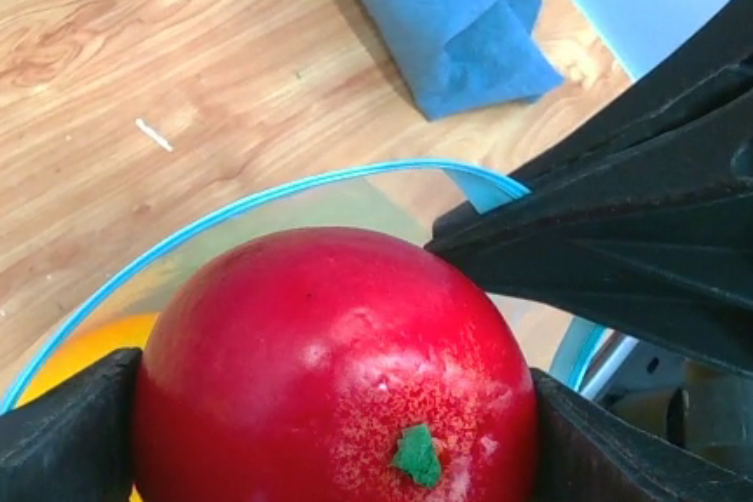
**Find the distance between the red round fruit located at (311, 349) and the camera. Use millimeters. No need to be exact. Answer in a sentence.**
As far as I can tell, the red round fruit is 107 millimetres from the camera.

